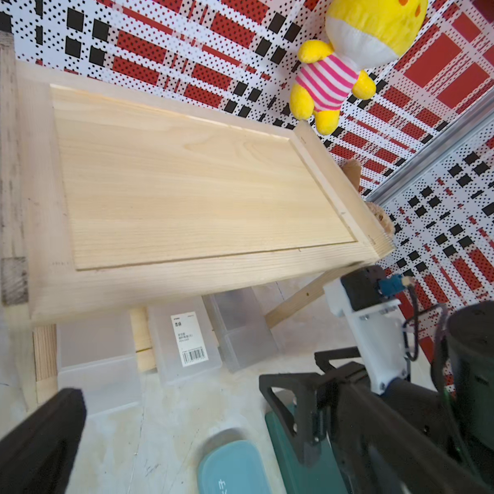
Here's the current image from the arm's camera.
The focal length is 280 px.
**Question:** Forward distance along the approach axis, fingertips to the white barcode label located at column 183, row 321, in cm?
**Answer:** Approx. 19.4 cm.

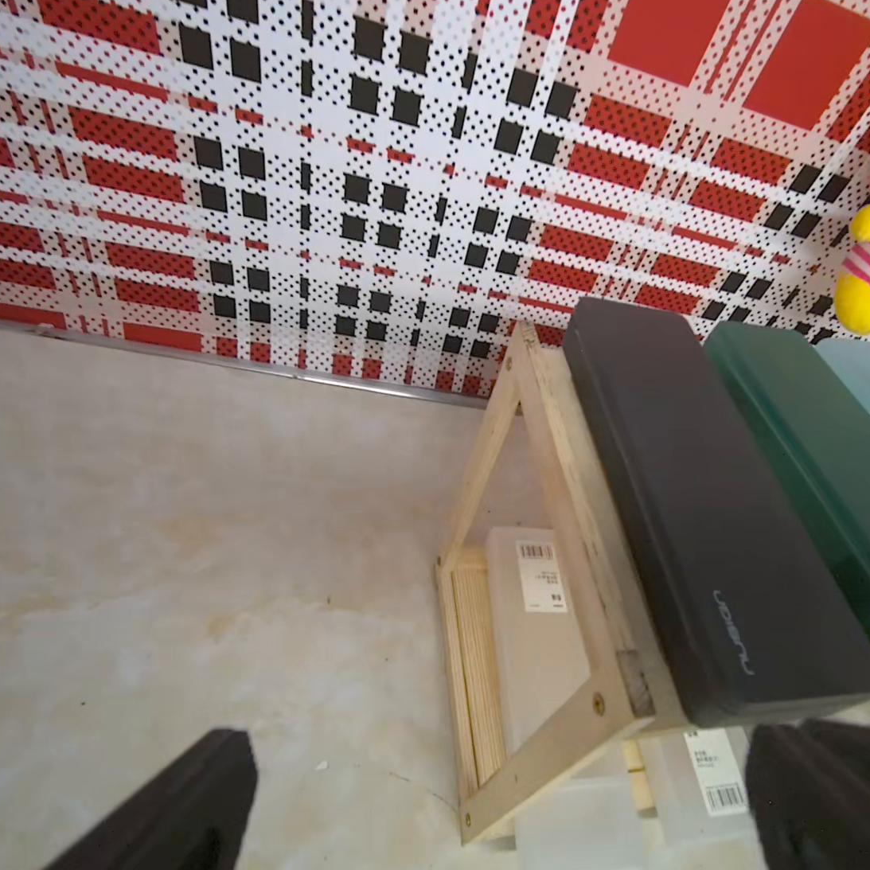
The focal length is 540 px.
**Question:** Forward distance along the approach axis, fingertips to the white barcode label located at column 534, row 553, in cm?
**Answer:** Approx. 27.0 cm.

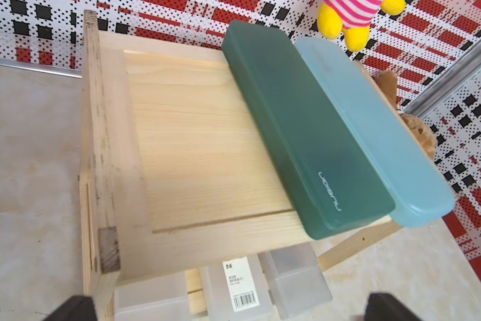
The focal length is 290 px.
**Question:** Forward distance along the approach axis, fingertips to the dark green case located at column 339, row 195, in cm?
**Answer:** Approx. 10.1 cm.

